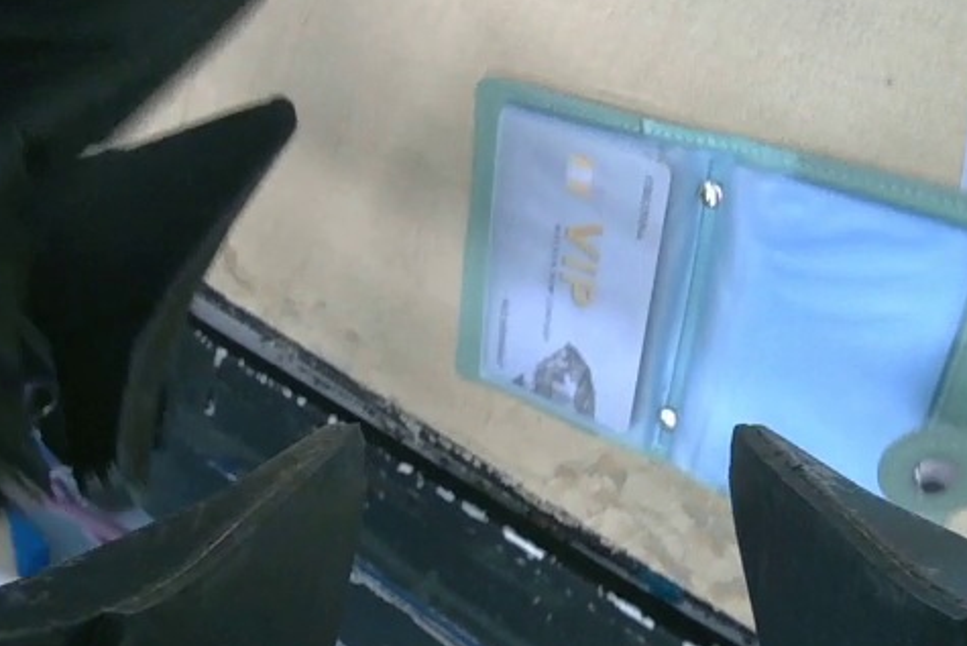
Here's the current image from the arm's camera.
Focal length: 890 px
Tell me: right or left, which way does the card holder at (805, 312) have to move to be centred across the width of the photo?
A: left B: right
A
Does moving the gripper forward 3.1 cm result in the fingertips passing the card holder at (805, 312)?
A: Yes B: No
B
